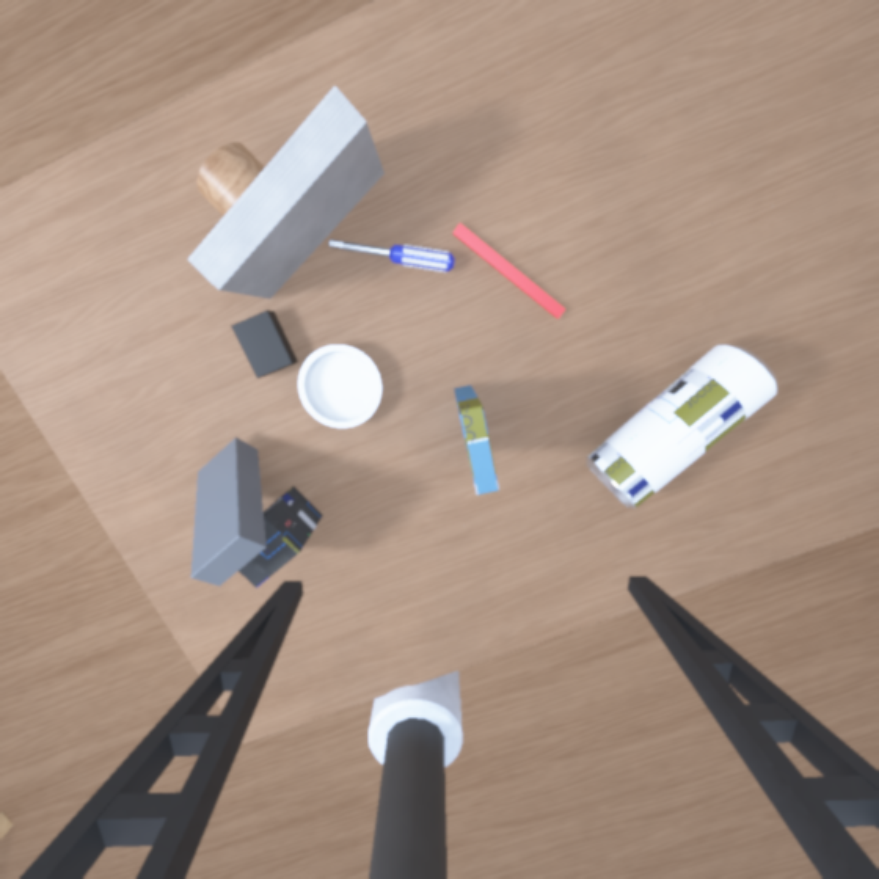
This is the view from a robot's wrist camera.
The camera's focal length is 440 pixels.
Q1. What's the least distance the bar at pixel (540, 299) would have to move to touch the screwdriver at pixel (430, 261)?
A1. approximately 1.2 cm

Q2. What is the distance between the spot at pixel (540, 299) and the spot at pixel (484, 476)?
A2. approximately 15.3 cm

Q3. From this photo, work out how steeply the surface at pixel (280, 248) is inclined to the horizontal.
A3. approximately 90°

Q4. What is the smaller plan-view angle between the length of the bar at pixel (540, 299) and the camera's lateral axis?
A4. approximately 37°

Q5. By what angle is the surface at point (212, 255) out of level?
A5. approximately 0°

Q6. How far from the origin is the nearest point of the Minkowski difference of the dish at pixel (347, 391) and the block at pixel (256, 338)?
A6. approximately 0.7 cm

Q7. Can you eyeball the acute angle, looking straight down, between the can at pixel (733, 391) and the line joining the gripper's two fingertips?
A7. approximately 44°

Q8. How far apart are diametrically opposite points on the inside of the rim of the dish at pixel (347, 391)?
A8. approximately 5.6 cm

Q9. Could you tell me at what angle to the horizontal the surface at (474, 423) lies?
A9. approximately 0°

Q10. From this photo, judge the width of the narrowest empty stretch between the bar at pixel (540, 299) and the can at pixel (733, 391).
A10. approximately 9.6 cm

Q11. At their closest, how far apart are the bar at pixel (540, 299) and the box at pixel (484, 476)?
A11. approximately 8.0 cm

